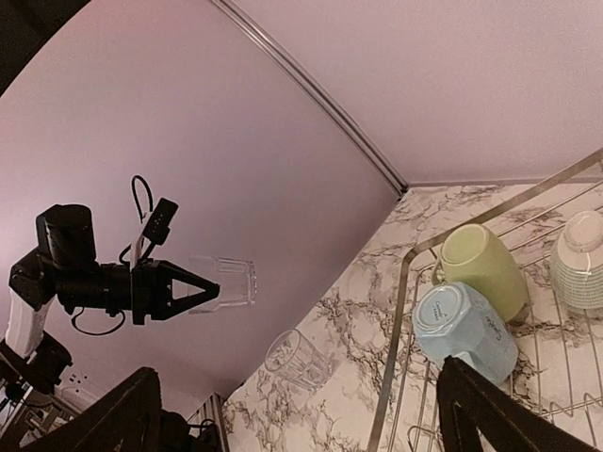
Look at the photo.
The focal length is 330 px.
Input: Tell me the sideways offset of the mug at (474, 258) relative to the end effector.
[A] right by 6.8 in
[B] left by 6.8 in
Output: [A]
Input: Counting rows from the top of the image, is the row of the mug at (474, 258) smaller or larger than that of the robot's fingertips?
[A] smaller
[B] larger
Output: [A]
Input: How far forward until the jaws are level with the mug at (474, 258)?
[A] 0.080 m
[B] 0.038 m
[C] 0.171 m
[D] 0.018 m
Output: [C]
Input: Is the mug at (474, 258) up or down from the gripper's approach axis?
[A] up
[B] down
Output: [B]
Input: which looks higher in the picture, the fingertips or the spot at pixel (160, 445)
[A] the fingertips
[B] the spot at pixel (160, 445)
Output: [A]
